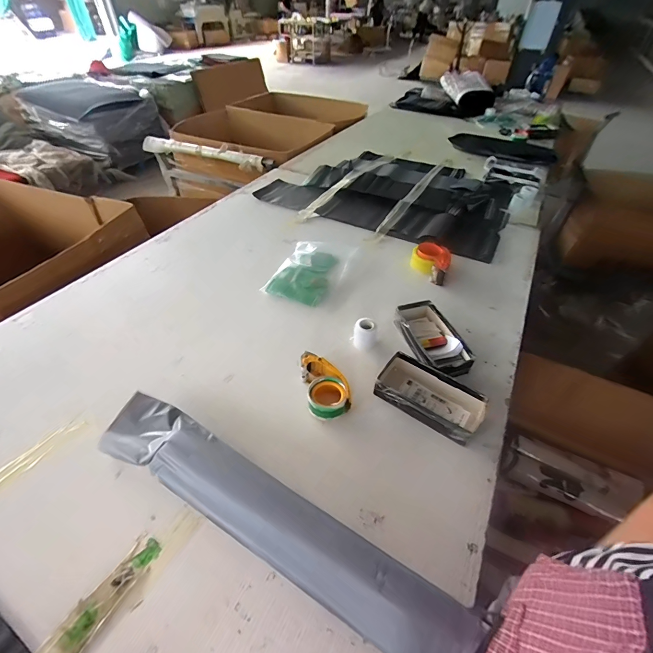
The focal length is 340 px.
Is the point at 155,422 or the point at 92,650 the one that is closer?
the point at 92,650

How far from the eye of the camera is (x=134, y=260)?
3.738ft

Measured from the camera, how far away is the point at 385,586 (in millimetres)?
444

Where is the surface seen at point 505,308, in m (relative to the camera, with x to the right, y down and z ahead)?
(0.528, -0.054, 0.990)

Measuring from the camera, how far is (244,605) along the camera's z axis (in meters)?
0.489

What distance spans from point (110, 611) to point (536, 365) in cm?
128.1

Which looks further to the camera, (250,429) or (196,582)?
(250,429)

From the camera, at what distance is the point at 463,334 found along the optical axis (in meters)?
0.920

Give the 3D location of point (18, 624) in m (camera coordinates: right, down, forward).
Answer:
(-0.431, 0.418, 0.470)

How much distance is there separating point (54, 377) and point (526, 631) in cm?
94.0

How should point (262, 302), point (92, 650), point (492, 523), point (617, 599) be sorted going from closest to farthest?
1. point (617, 599)
2. point (92, 650)
3. point (262, 302)
4. point (492, 523)

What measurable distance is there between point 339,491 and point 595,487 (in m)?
1.086

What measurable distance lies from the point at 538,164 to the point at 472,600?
204.9cm

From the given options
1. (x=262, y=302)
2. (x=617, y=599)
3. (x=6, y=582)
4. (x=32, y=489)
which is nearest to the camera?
(x=617, y=599)

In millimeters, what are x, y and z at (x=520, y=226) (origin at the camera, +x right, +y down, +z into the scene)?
(799, -413, 1380)

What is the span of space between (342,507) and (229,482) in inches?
7.76

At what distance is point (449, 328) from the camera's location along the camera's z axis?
0.857m

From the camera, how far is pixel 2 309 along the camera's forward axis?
39.81 inches

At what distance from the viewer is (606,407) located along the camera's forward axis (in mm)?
1171

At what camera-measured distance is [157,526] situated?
0.560m

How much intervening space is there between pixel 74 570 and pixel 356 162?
1888 millimetres

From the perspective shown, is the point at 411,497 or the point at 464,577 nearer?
the point at 464,577

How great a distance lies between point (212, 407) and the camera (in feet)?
2.347
